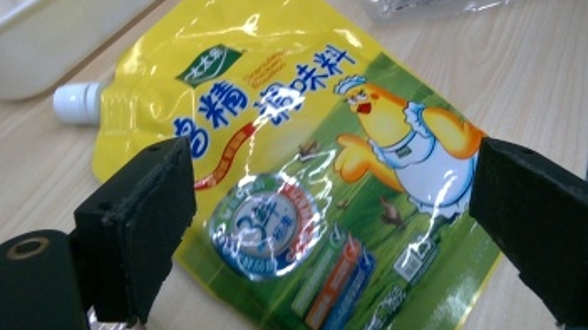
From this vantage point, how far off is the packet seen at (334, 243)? 13.8 centimeters
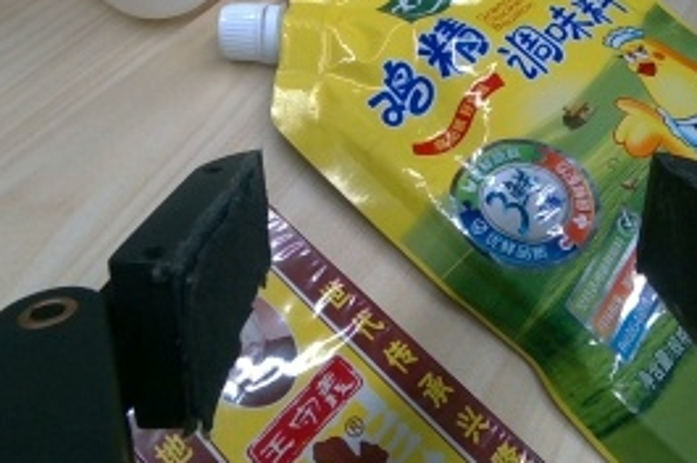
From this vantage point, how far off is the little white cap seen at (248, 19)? 19.5 centimeters
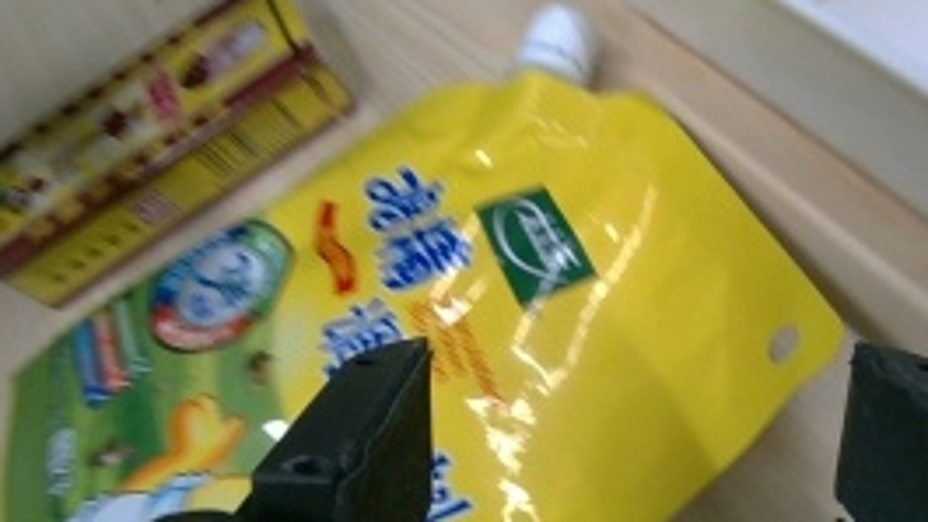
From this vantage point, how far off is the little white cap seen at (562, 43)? 20.2 centimeters
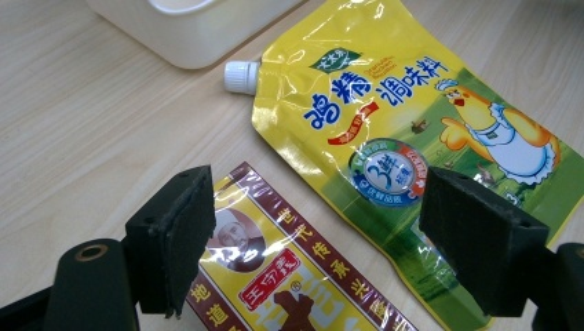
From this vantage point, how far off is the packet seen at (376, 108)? 17.8 centimeters
